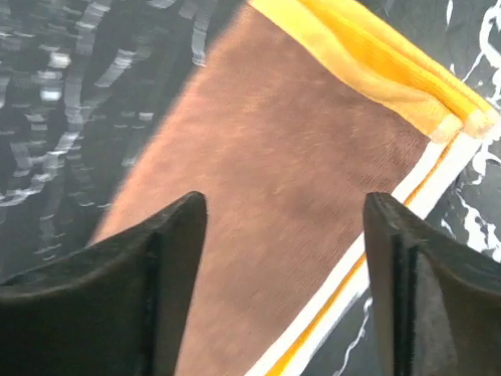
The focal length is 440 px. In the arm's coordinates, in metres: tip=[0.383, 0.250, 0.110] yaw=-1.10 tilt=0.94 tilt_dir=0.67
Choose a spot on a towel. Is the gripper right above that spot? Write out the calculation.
Towel: pixel (320, 116)
Spot straight below the gripper: (326, 189)
Gap right in the picture ≈ -0.003 m
Gap up in the picture ≈ 0.036 m
Picture right, in the arm's axes = (cos(yaw), sin(yaw)) = (cos(-1.10), sin(-1.10)) = (0.454, -0.891)
Picture up, in the arm's axes = (-sin(yaw), cos(yaw)) = (0.891, 0.454)
Move = gap right × picture right + gap up × picture up = -0.003 × (0.454, -0.891) + 0.036 × (0.891, 0.454) = (0.031, 0.019) m
New position = tip + move = (0.383, 0.250) + (0.031, 0.019) = (0.414, 0.269) m
Distance to move = √(0.031² + 0.019²) = 0.036 m
Lined up (within 0.02 m)? 0.036 ≥ 0.02, so no
